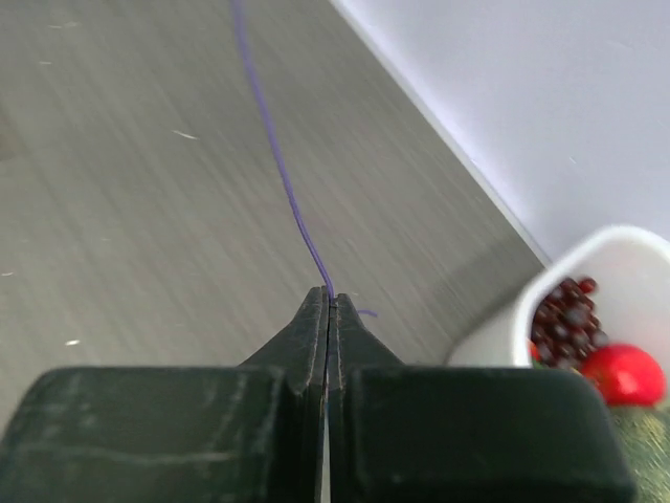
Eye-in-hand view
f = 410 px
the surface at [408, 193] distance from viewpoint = 527 mm
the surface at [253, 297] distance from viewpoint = 402 mm
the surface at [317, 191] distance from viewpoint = 481 mm
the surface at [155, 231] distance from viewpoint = 396 mm
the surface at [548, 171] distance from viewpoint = 534 mm
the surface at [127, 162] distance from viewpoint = 416 mm
